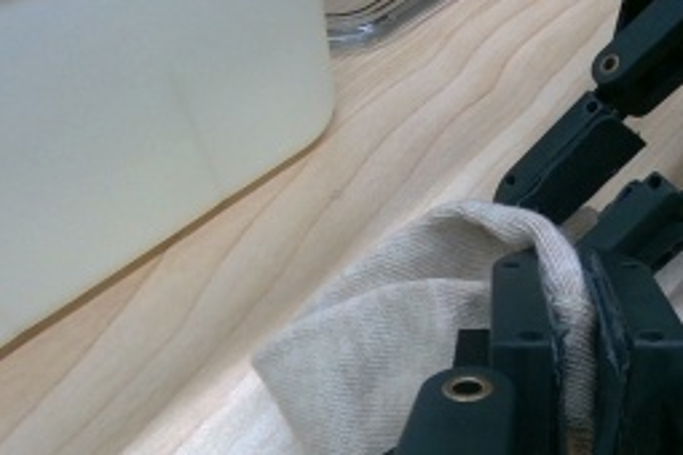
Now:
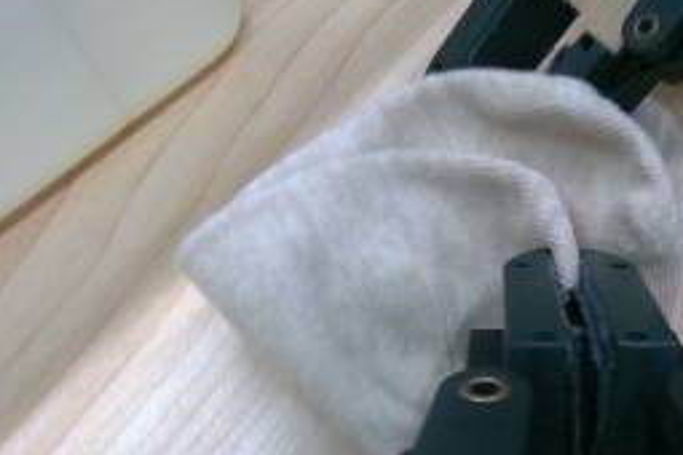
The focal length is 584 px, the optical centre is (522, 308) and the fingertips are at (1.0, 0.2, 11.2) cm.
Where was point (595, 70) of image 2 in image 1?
[659, 208]
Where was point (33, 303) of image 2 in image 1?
[118, 363]
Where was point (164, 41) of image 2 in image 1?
[265, 133]
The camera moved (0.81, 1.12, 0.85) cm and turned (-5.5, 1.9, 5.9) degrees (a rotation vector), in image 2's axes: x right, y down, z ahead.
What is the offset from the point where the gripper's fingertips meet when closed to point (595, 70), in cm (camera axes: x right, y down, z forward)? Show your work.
In image 1: (659, 208)
Lens distortion: small
With the camera's turn undone = (659, 208) rotated by (5.5, -1.9, -5.9) degrees = (628, 137)
Disparity in y = 137 - 70 = 67 px
Pixels from centre = 137 - 308 = -171 px
Depth = (focal length * move down - pixels from centre * move ahead) / disparity = (584 * 1.12 - (-171) * 0.85) / 67 = (654.08 - (-145.35)) / 67 = 799.43 / 67 = 11.9 cm
Right of the camera = (x - centre x) * depth / focal length = (595 - 522) * 11.9 / 584 = 1.5 cm
Down from the camera = (y - centre y) * depth / focal length = (70 - 308) * 11.9 / 584 = -4.8 cm
Offset = (right, down, depth) - fingertips = (1.5, -4.8, 11.9) - (1.0, 0.2, 11.2) = (0.5, -5.0, 0.7) cm
Between the fingers? no
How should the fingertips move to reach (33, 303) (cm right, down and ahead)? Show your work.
In image 1: (118, 363)
Lens distortion: small
With the camera's turn undone = (118, 363) rotated by (5.5, -1.9, -5.9) degrees = (97, 350)
Disparity in x = 97 - 33 = 64 px
Pixels from centre = 97 - 522 = -425 px
Depth = (focal length * move right - pixels from centre * move ahead) / disparity = (584 * 0.81 - (-425) * 0.85) / 64 = (473.04 - (-361.25)) / 64 = 834.29 / 64 = 13.0 cm
Right of the camera = (x - centre x) * depth / focal length = (33 - 522) * 13.0 / 584 = -10.9 cm
Down from the camera = (y - centre y) * depth / focal length = (303 - 308) * 13.0 / 584 = -0.1 cm
Offset = (right, down, depth) - fingertips = (-10.9, -0.1, 13.0) - (1.0, 0.2, 11.2) = (-11.9, -0.3, 1.8) cm
Between the fingers? no
